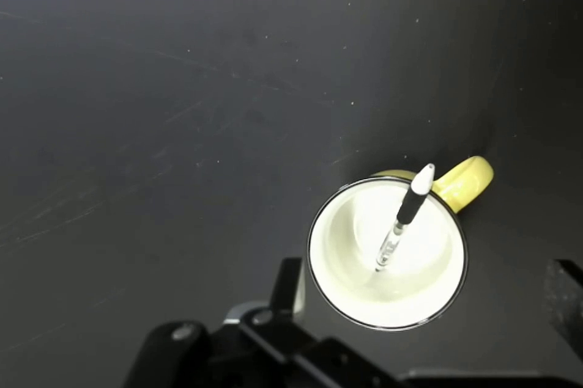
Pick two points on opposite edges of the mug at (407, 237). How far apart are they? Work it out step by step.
Real size: about 9.0 cm
Opposite edges: (317, 213), (467, 253)
Apparent size = sqrt((467 - 317)^2 + (253 - 213)^2) = 155 px
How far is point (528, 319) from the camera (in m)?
0.348
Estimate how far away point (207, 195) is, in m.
0.377
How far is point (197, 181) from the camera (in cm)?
37.6
